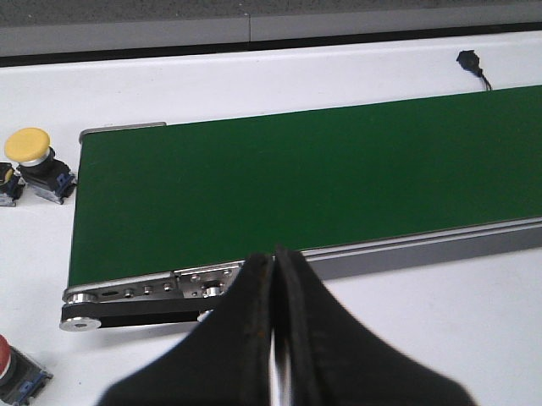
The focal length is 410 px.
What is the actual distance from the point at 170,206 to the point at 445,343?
0.862 feet

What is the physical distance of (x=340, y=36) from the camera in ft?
1.912

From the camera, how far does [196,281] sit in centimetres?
32.5

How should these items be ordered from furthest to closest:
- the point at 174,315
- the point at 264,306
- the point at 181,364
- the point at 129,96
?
the point at 129,96 > the point at 174,315 > the point at 264,306 > the point at 181,364

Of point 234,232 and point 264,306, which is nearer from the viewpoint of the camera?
point 264,306

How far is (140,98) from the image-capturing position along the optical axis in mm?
507

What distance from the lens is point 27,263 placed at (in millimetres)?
387

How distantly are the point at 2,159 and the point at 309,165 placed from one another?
0.332m

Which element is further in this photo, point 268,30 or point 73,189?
point 268,30

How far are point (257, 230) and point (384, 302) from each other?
0.462 ft

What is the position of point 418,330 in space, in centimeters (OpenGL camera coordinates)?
(12.9, -12.8, -36.6)

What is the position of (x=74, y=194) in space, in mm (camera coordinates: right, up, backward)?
(-203, -11, -429)

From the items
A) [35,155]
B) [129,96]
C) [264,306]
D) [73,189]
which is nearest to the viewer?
[264,306]

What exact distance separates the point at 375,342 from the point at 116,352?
331 millimetres

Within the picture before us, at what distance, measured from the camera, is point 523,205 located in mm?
360

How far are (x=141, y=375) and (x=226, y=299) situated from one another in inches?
1.13

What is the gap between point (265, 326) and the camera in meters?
0.081

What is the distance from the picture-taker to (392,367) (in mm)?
65

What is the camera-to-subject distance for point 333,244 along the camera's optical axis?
1.094 ft

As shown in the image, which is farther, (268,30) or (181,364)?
(268,30)

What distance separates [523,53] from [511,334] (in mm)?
408

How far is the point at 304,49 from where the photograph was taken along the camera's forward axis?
57.1 cm

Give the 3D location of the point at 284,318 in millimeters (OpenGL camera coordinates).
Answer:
(3, -32, -98)
